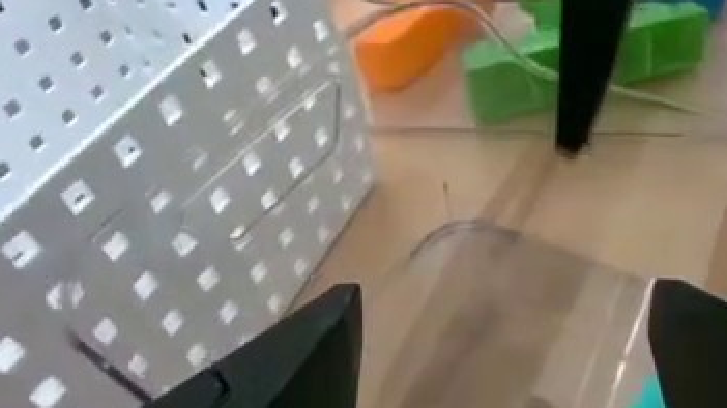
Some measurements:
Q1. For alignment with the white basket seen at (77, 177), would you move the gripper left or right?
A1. left

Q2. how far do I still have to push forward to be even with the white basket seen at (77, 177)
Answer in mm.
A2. 78

